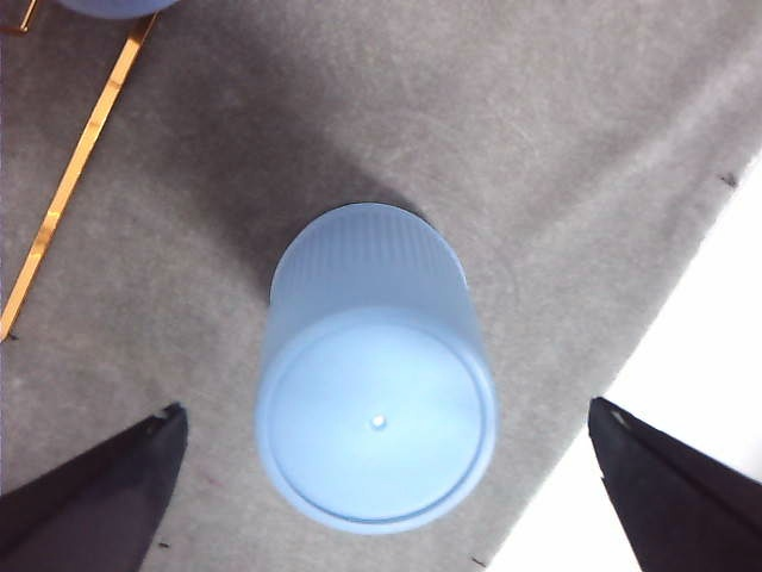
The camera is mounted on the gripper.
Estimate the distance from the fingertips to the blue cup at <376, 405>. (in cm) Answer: 0.5
